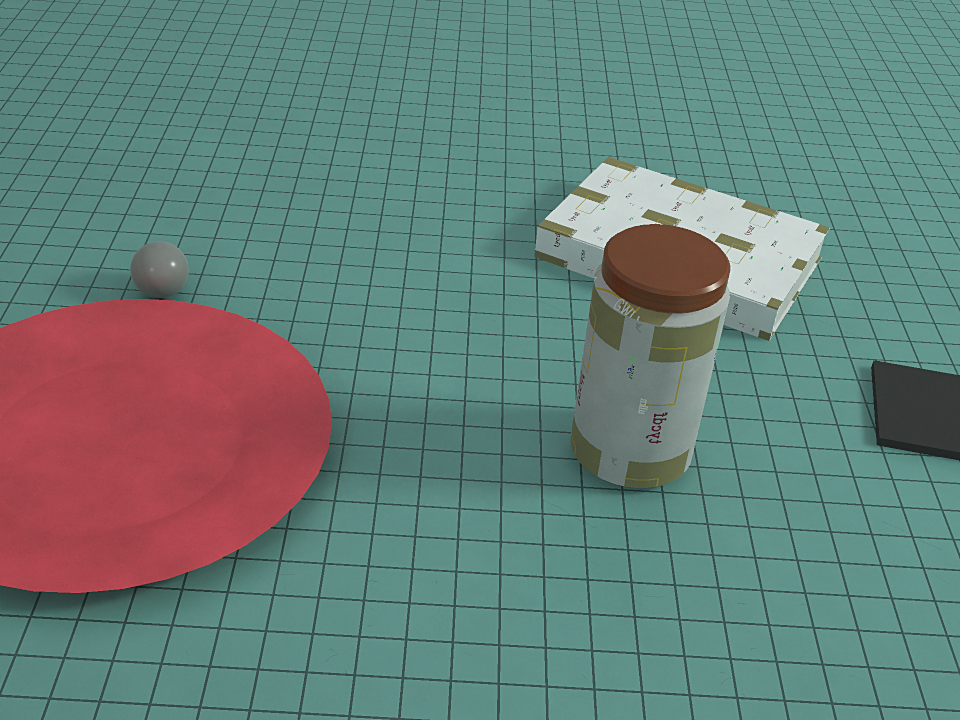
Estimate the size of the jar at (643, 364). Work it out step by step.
Real size ≈ 15.8 cm
Opposite edges: (615, 484), (676, 226)
Size in the image = sqrt((676 - 615)^2 + (484 - 226)^2) = 265 px
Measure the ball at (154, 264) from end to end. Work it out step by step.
Real size ≈ 3.8 cm
Opposite edges: (139, 249), (179, 289)
Size in the image = sqrt((179 - 139)^2 + (289 - 249)^2) = 57 px
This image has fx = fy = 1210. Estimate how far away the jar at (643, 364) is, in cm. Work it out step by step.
Depth = focal length * real size / size in the image = 1210 * 15.8 / 265 = 72.1 cm
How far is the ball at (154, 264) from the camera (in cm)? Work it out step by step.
Depth = focal length * real size / size in the image = 1210 * 3.8 / 57 = 80.7 cm
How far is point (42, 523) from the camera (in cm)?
67.9
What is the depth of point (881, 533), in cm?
72.2
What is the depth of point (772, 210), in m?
0.953
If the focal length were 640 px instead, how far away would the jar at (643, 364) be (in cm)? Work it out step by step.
Depth = focal length * real size / size in the image = 640 * 15.8 / 265 = 38.2 cm
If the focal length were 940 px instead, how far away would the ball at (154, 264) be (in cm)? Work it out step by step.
Depth = focal length * real size / size in the image = 940 * 3.8 / 57 = 62.7 cm
